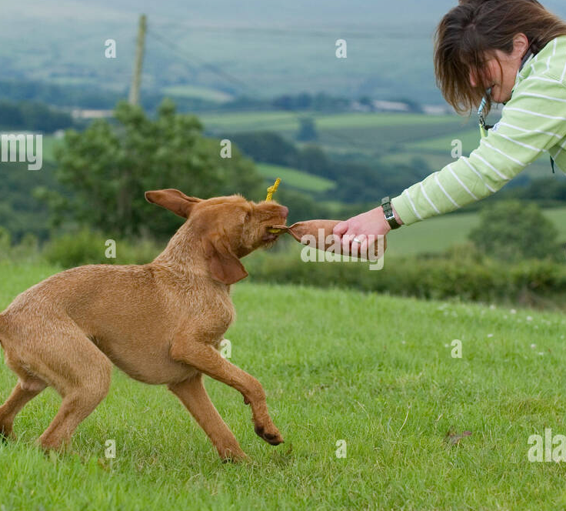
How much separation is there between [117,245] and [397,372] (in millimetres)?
16841

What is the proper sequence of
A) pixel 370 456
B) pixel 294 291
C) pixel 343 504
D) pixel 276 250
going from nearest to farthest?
1. pixel 343 504
2. pixel 370 456
3. pixel 294 291
4. pixel 276 250

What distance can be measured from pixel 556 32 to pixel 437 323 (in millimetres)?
6467

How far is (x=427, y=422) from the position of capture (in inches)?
251

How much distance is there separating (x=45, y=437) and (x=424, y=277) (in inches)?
729

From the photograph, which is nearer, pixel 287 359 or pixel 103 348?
pixel 103 348

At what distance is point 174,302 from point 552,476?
2.38 m

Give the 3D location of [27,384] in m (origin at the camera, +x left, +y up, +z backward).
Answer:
(1.45, -0.73, -5.36)

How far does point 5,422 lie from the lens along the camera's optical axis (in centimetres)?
558

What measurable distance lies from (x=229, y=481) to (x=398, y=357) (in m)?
3.63

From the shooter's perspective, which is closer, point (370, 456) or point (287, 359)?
point (370, 456)

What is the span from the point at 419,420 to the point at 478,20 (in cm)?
289

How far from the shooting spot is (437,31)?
4.92 meters

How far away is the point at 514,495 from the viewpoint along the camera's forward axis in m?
4.83

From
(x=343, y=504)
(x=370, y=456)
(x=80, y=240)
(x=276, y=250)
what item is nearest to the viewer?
(x=343, y=504)

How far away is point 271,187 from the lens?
5.46 meters

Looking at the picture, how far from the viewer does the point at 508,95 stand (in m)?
4.95

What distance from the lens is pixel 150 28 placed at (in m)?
41.7

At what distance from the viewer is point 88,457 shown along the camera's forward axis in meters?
5.18

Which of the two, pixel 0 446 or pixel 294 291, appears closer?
pixel 0 446

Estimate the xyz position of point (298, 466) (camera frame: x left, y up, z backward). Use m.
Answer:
(-0.09, -1.22, -5.33)

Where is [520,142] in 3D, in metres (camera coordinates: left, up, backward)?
(-1.18, 0.56, -4.56)

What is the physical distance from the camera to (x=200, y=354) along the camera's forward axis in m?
5.17
